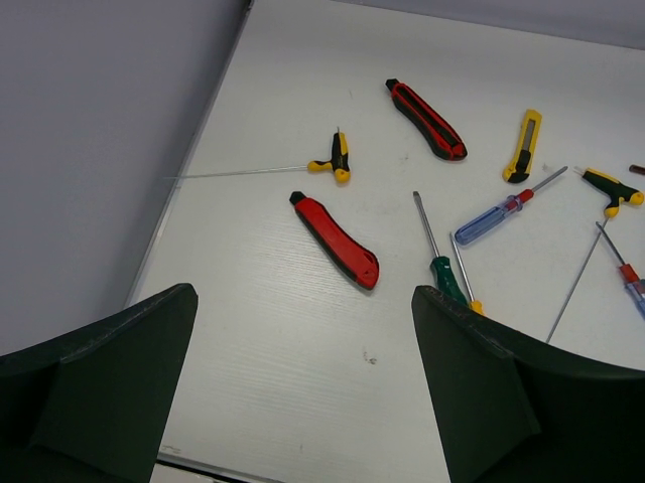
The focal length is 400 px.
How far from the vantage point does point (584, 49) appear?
1.991 ft

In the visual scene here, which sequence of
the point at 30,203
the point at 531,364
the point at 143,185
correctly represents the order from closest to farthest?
the point at 531,364 → the point at 30,203 → the point at 143,185

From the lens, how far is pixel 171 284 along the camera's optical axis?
473 mm

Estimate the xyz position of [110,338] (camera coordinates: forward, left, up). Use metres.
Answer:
(0.090, 0.048, -0.021)

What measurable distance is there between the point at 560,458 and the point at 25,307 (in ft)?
1.364

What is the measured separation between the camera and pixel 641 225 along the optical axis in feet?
1.631

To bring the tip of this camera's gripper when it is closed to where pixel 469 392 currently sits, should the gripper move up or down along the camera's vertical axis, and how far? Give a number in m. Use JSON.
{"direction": "down", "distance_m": 0.019}

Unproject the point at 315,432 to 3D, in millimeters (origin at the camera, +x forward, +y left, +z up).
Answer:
(413, 3, -194)

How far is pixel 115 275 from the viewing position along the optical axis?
46.6cm

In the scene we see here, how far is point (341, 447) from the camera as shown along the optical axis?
407mm

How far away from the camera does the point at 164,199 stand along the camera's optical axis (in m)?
0.520

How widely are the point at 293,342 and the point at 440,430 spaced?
338 millimetres

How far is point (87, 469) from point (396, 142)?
0.524 meters

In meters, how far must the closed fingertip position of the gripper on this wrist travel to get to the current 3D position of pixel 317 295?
0.319

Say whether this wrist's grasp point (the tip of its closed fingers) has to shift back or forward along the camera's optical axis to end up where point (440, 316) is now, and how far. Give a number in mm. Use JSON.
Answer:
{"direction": "back", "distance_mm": 30}

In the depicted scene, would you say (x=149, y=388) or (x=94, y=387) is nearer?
(x=94, y=387)

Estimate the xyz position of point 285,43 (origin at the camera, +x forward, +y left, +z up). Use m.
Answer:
(0.612, 0.052, 0.320)

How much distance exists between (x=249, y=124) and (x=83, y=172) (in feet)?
0.787

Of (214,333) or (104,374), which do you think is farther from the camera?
(214,333)

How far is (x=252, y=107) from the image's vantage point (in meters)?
0.567

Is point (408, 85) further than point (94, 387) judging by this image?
Yes

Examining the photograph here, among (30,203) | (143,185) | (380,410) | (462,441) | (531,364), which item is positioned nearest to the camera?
(531,364)

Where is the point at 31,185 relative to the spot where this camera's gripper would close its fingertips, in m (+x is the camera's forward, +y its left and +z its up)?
(0.179, 0.237, 0.070)

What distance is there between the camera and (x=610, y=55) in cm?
60.1

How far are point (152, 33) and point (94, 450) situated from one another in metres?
0.489

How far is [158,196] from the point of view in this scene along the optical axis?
1.690ft

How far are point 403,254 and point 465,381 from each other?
0.391 metres
